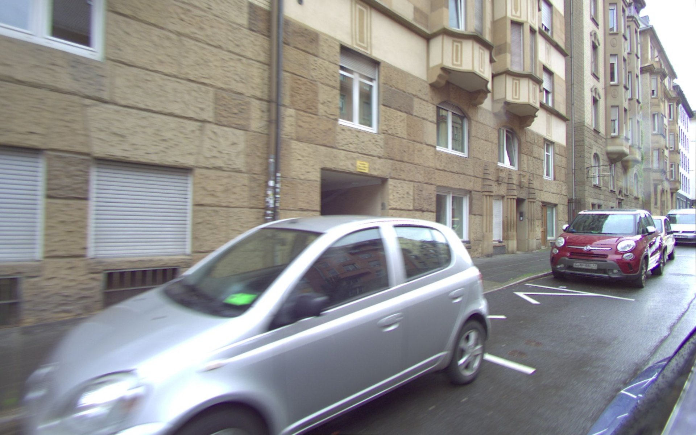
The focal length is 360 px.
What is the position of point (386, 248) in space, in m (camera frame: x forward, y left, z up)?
(4.08, -0.49, -0.38)

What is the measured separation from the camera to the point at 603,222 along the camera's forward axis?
9.61m

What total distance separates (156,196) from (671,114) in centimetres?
5340

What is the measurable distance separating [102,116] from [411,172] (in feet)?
23.1

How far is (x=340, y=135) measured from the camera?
814 centimetres

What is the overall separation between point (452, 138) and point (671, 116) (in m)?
43.2

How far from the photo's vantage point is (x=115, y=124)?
525 centimetres

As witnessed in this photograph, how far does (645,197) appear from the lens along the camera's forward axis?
2973 cm

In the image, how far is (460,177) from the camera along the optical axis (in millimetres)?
11355

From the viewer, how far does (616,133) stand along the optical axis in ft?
74.3

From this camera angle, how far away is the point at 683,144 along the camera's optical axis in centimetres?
4140

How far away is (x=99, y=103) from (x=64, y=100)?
0.39 meters

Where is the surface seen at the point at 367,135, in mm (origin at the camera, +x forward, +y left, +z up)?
(8695, -579, 1804)

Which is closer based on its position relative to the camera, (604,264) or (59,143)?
(59,143)

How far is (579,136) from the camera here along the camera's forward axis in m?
20.3

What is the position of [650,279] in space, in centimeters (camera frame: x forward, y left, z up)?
(816, -698, -145)

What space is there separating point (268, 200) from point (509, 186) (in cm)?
1026

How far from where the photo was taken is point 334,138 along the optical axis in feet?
26.3

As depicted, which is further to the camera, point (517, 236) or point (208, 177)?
point (517, 236)

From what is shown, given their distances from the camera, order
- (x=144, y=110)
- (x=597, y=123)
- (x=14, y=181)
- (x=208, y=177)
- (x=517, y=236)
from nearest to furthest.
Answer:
1. (x=14, y=181)
2. (x=144, y=110)
3. (x=208, y=177)
4. (x=517, y=236)
5. (x=597, y=123)

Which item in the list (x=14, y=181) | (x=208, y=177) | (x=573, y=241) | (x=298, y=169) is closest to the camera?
(x=14, y=181)

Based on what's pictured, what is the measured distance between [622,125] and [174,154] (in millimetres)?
26937

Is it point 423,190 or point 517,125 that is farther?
point 517,125
